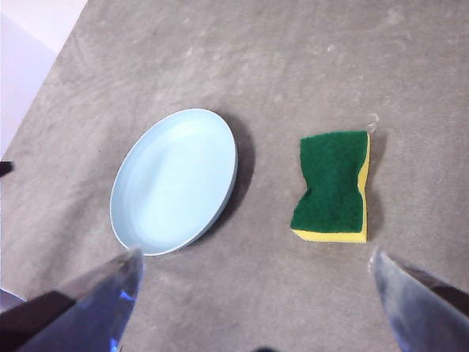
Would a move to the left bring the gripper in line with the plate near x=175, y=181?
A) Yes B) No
A)
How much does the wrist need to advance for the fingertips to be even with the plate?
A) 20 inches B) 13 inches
B)
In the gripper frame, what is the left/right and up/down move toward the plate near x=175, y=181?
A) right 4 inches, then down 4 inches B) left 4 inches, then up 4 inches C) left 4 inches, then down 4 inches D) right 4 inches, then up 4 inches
C)
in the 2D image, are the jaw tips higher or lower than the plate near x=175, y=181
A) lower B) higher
A)
